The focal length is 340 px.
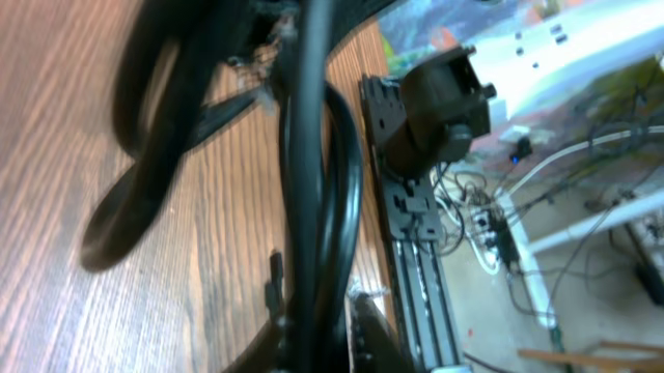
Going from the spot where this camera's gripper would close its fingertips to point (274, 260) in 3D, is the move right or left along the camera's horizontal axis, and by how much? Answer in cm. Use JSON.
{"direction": "left", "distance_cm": 5.8}

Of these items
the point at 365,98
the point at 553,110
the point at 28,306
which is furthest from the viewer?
the point at 553,110

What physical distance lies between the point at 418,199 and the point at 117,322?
31.4 cm

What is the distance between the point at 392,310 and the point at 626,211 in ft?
4.848

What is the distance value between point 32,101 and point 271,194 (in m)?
0.252

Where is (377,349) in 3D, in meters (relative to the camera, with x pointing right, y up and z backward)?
(0.009, -0.032, -0.065)

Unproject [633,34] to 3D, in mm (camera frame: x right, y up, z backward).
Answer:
(222, 113, -248)

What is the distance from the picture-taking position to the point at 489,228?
1.585 m

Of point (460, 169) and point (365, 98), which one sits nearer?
point (365, 98)

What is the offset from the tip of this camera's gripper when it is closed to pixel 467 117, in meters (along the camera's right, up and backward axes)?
(0.115, 0.093, -0.191)

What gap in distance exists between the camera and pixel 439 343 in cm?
33.7

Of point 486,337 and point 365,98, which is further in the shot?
point 486,337

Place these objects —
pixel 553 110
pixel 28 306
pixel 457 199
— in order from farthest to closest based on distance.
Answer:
1. pixel 457 199
2. pixel 553 110
3. pixel 28 306

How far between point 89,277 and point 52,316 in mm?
36

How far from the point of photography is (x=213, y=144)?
1.234 ft

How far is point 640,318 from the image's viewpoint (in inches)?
65.98

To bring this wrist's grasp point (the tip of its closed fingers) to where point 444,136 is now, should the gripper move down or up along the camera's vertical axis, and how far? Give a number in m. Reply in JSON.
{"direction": "up", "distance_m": 0.079}

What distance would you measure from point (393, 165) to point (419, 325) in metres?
0.172

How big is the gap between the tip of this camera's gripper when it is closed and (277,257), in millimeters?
250

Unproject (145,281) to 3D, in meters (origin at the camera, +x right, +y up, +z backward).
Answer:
(-0.165, -0.083, -0.294)

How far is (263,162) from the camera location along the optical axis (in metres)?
0.387

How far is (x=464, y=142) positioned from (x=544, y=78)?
78mm

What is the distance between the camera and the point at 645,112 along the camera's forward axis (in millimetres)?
1135

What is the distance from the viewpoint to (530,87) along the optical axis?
27.2 cm

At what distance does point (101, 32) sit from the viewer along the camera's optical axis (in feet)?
1.288

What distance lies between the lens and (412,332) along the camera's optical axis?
337 millimetres

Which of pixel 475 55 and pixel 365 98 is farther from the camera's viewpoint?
pixel 365 98
